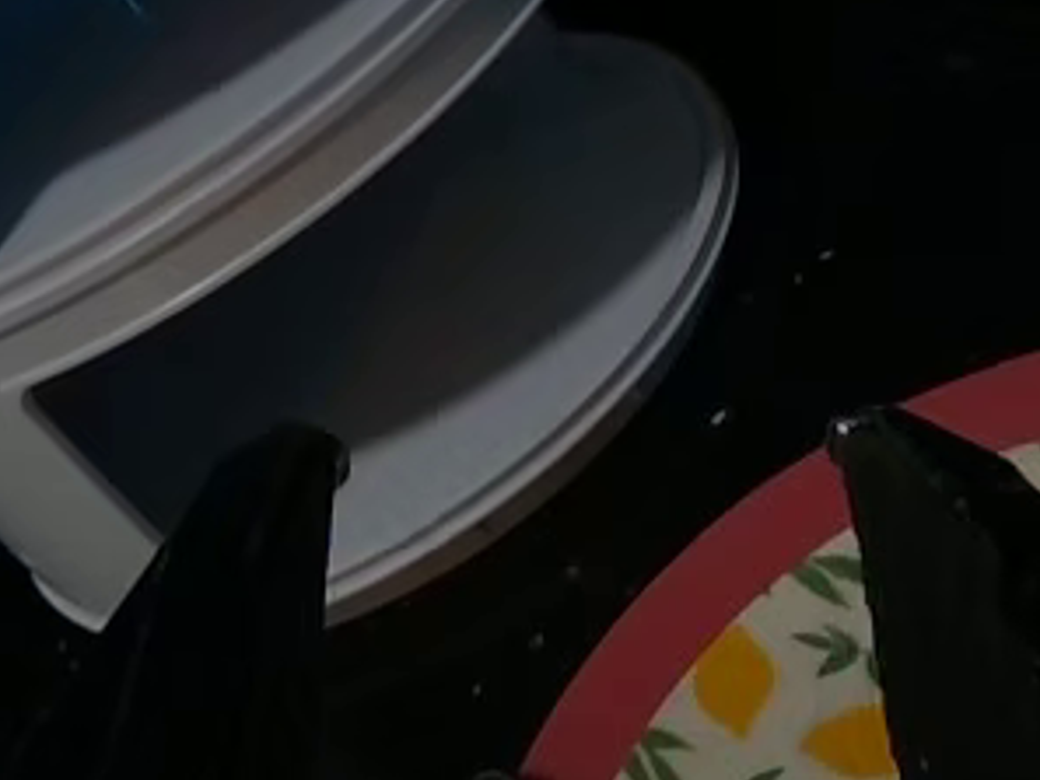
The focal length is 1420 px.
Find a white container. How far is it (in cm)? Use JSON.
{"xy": [474, 320], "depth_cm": 36.7}
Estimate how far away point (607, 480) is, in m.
0.325
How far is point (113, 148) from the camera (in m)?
0.305
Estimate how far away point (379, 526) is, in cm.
32.8
